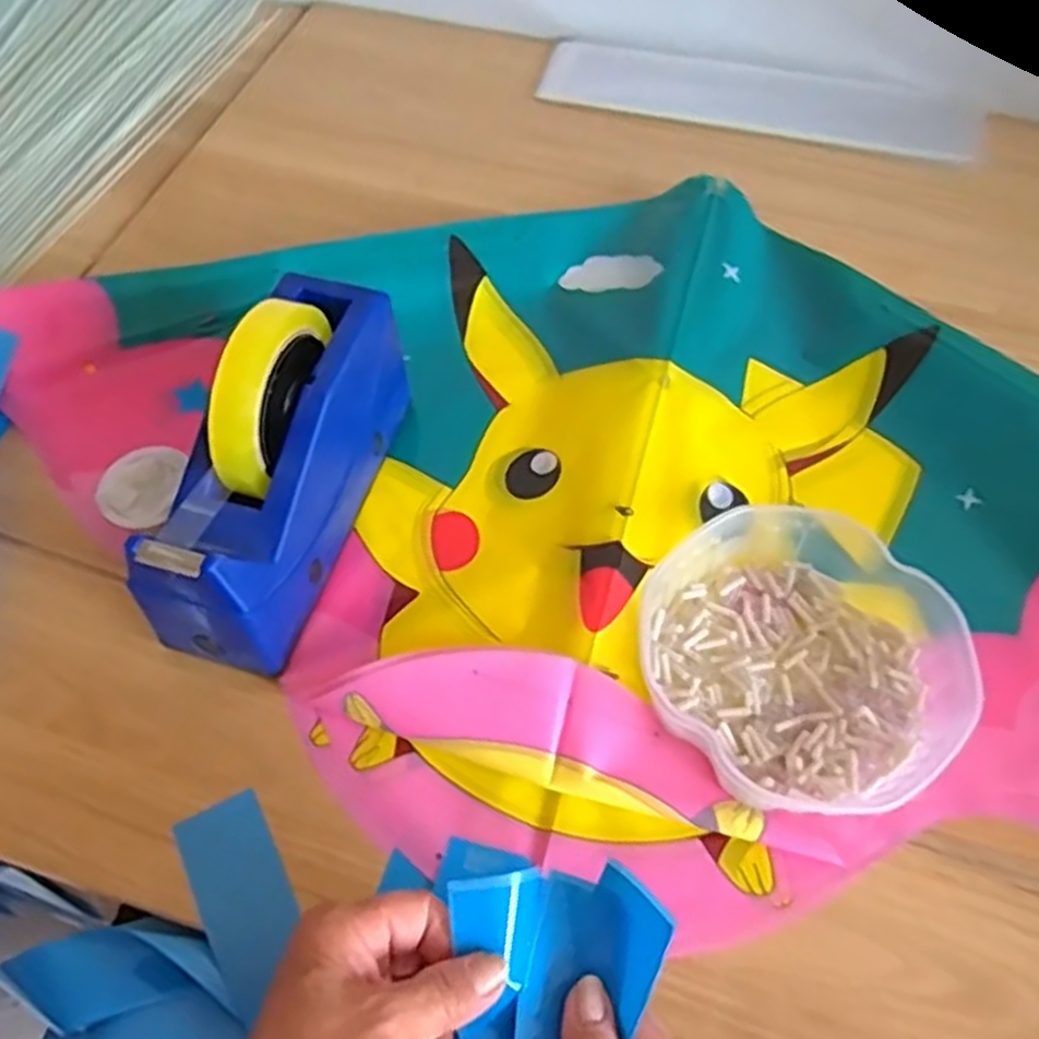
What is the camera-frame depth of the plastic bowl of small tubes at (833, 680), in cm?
43.5
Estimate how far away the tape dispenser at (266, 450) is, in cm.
45.0
